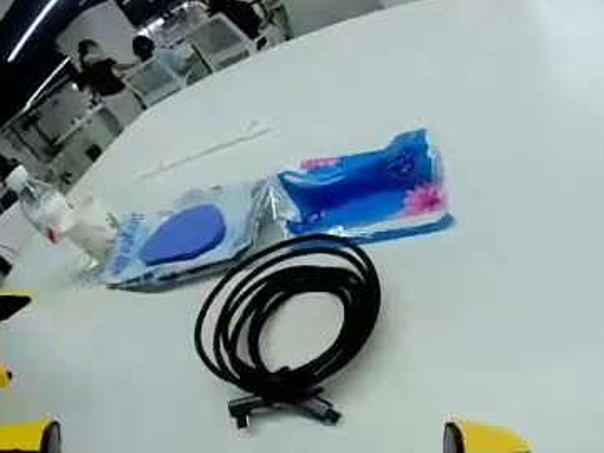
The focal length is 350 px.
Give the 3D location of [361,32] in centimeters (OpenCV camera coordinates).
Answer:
(14.7, -43.2, 69.8)

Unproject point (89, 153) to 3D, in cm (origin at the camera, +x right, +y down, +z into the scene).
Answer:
(-298.5, -114.3, 436.4)

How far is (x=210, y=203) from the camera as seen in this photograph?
367 millimetres

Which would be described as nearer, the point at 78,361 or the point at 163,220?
the point at 78,361

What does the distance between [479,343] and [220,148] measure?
17.55 inches

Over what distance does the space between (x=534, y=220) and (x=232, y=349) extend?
21.7 cm

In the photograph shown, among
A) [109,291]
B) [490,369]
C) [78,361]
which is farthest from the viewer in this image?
[109,291]

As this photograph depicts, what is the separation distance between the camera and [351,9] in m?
1.327

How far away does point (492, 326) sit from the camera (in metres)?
0.167

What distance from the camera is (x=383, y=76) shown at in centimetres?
46.3

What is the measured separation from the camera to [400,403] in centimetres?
15.9

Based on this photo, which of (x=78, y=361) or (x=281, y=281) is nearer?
(x=281, y=281)

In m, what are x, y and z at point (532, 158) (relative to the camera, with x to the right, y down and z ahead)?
(0.189, -0.060, 0.239)

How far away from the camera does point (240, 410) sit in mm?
178

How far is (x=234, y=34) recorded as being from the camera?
2.394m

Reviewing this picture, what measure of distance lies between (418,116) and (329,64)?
0.314m

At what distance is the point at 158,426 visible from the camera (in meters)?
0.200

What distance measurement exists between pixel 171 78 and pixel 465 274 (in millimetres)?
3063

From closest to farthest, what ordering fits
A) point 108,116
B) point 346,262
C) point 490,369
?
point 490,369 < point 346,262 < point 108,116

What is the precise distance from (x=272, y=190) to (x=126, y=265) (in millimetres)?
205

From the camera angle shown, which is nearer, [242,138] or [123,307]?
[123,307]

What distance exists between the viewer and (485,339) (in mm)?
164

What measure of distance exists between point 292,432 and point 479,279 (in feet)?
0.454
